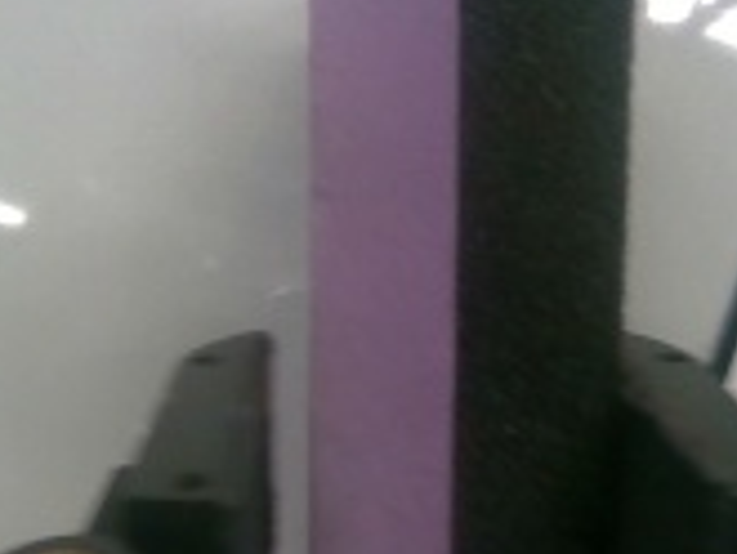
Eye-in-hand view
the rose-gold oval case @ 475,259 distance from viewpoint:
Not in this picture.
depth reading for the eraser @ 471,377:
7.6 cm.
